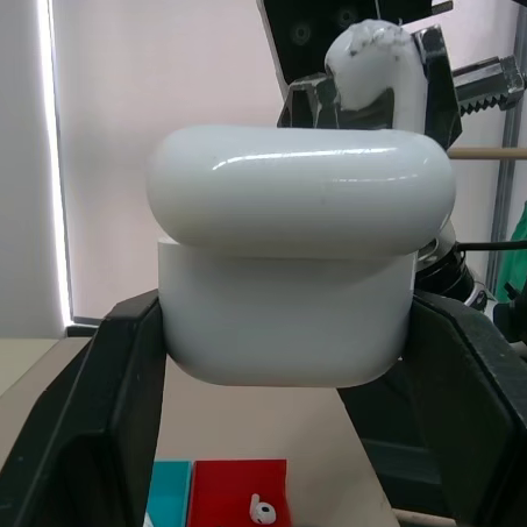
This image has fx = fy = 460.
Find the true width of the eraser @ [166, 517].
This image doesn't seem to have an eraser in it.
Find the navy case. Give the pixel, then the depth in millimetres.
No navy case in view, so I can't say.
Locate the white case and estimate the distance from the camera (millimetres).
[290, 262], 85 mm
